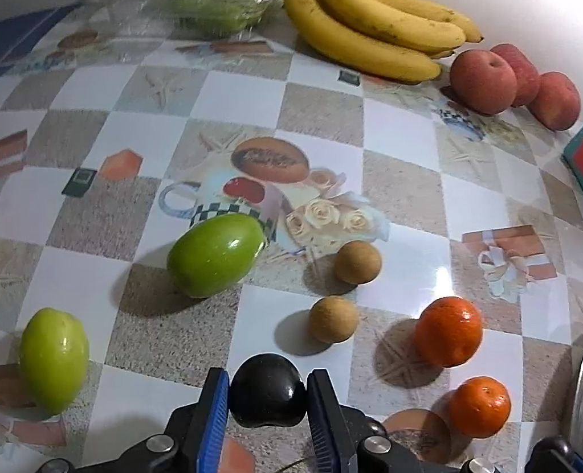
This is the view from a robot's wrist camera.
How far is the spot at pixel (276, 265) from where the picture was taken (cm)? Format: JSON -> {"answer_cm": 20.3}
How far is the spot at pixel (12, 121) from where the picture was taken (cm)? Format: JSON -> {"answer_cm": 23.0}
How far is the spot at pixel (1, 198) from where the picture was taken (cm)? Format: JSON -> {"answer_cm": 19.7}
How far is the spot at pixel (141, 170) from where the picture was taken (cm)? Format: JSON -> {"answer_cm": 22.1}
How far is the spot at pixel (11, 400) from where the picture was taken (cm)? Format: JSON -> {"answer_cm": 13.5}
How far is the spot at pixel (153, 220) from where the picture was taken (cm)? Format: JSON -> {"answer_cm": 20.5}
